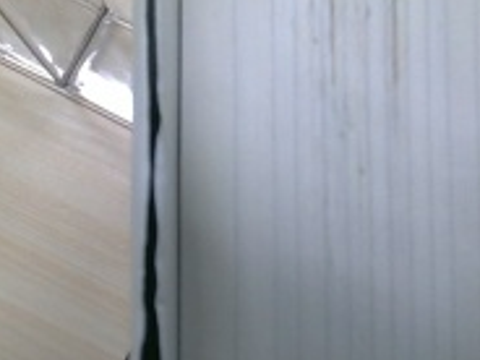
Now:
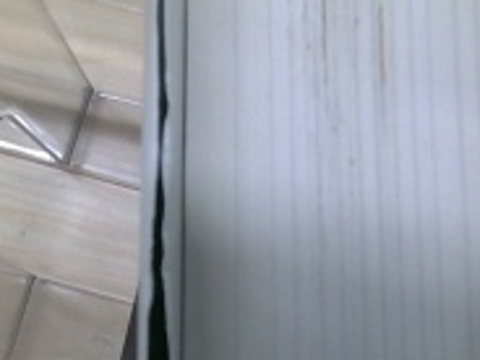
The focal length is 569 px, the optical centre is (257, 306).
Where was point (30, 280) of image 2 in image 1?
[101, 16]
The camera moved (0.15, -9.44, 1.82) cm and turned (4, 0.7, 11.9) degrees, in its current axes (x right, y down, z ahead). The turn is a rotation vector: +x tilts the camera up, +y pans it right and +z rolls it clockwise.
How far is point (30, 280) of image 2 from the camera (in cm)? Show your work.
In image 1: (101, 16)
Lens distortion: small
Without the rotation = (101, 16) rotated by (-4, -0.7, -11.9) degrees = (47, 101)
Parallax in y = 101 − 280 = -179 px
Pixels from centre = 101 − 306 = -205 px
Depth = (focal length × move down − pixels from centre × move ahead) / parallax = (569 × (-9.44) − (-205) × 1.82) / (-179) = (-5371.36 − (-373.1)) / (-179) = -4998.26 / (-179) = 27.9 cm
